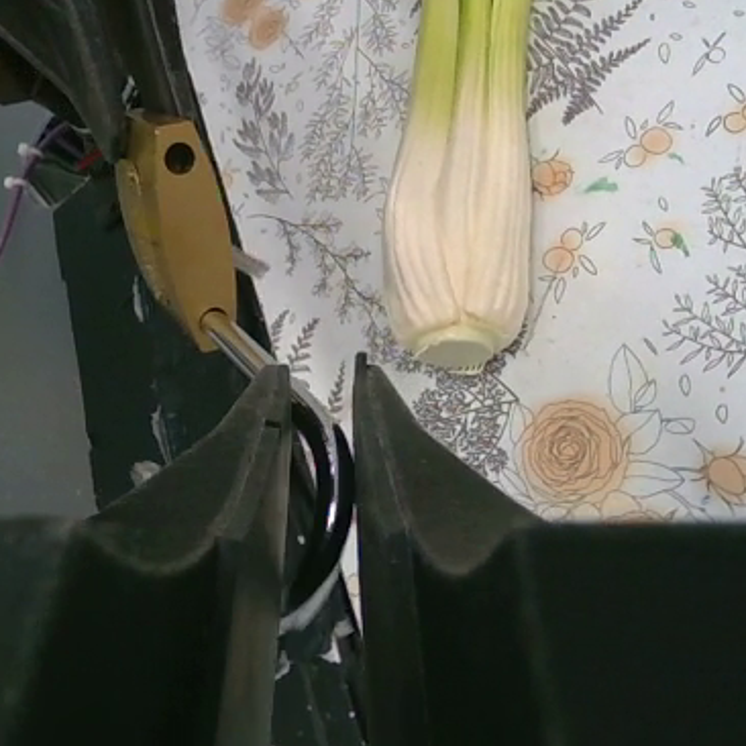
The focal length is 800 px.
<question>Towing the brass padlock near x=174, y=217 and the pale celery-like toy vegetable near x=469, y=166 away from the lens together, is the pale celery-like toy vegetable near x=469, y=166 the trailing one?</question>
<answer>no</answer>
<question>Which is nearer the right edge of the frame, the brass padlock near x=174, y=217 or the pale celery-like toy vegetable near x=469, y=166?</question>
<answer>the pale celery-like toy vegetable</answer>
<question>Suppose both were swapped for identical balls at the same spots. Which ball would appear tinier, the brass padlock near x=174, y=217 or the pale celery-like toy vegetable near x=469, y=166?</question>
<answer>the pale celery-like toy vegetable</answer>
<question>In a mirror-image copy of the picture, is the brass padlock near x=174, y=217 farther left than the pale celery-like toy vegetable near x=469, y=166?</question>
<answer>no</answer>
